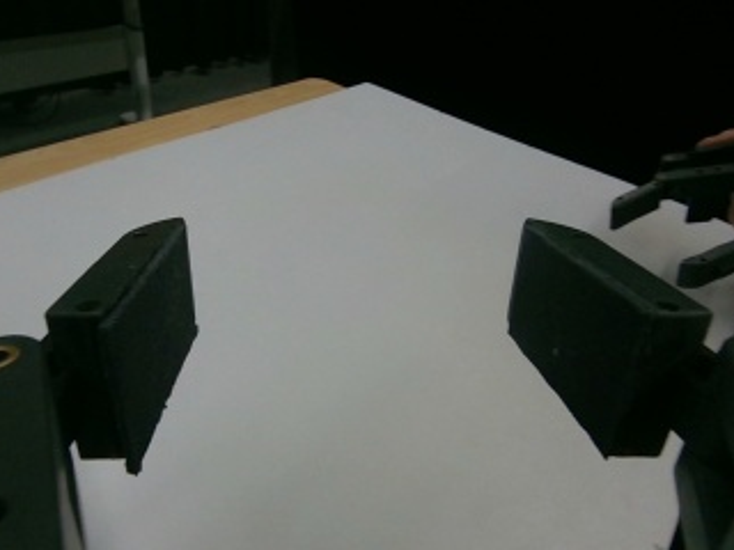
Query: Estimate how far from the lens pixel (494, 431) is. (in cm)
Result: It's roughly 29.3 centimetres from the lens.
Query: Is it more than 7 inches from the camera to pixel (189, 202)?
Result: Yes
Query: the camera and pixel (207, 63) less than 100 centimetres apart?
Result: No
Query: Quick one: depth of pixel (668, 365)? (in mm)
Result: It's roughly 82 millimetres from the lens.
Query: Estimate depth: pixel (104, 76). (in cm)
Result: Depth: 187.9 centimetres.
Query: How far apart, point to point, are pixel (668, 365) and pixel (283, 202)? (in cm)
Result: Looks like 39.8 centimetres.
